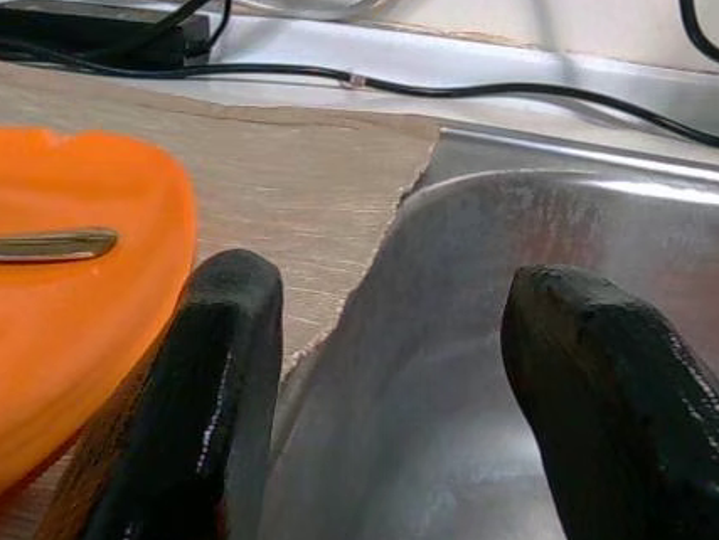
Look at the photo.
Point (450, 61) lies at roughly 424 millimeters from the camera.
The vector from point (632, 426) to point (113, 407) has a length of 52 millimeters.
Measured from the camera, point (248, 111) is 336 millimeters away.
